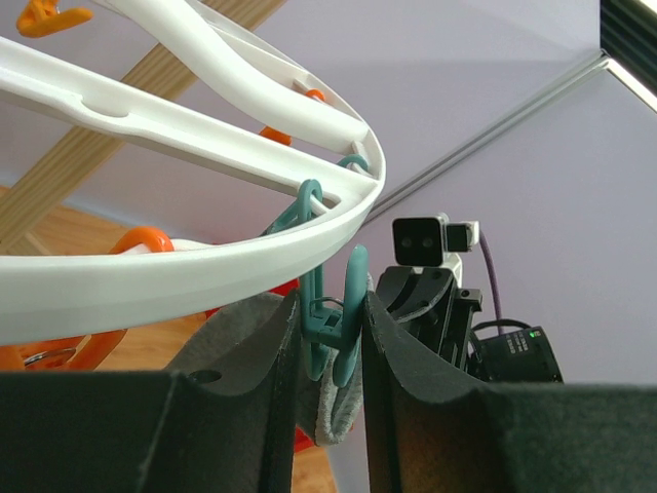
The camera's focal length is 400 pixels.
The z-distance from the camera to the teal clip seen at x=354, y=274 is 13.2 cm.
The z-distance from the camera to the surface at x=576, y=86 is 87.9 cm.
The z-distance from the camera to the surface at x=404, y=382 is 7.2 cm.
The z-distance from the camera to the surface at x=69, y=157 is 47.0 cm.
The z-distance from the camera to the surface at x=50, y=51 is 51.3 cm.
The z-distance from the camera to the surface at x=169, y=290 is 9.3 cm.
